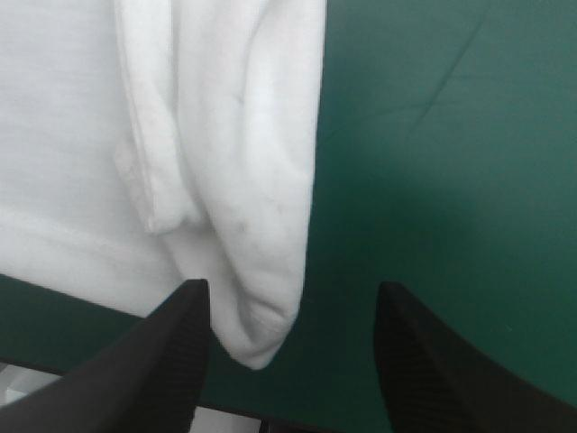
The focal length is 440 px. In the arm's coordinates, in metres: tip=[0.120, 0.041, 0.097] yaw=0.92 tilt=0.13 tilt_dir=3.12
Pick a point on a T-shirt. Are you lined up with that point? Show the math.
T-shirt: pixel (243, 226)
Going straight down, the gripper lands at: (292, 309)
Offset right in the picture ≈ -0.012 m
Offset up in the picture ≈ 0.025 m
Picture right, in the arm's axes = (cos(yaw), sin(yaw)) = (cos(0.92), sin(0.92)) = (0.606, 0.796)
Picture up, in the arm's axes = (-sin(yaw), cos(yaw)) = (-0.796, 0.606)
Move = offset right · picture right + offset up · picture up = -0.012 · (0.606, 0.796) + 0.025 · (-0.796, 0.606) = (-0.027, 0.006) m
Goal = tip + move = (0.120, 0.041) + (-0.027, 0.006) = (0.093, 0.047) m
Distance to move = √((-0.027)² + 0.006²) = 0.028 m
Lined up (within 0.02 m)? 0.028 ≥ 0.02, so no
